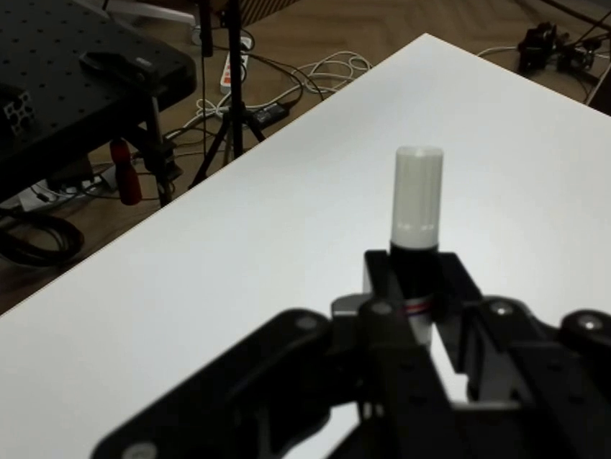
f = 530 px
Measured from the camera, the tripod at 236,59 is 99 centimeters away.
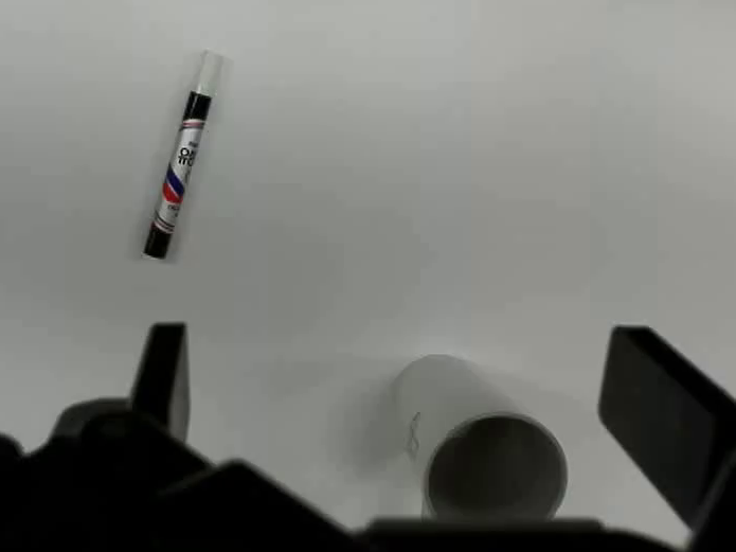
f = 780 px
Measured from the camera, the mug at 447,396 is 49 centimeters away.
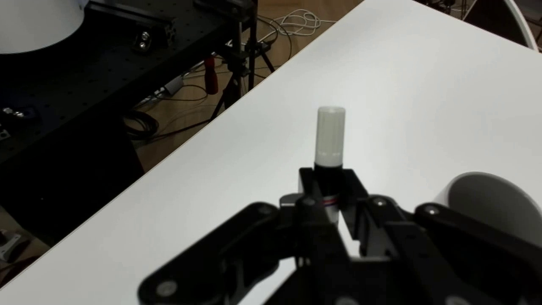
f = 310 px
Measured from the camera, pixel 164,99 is 150 centimeters away.
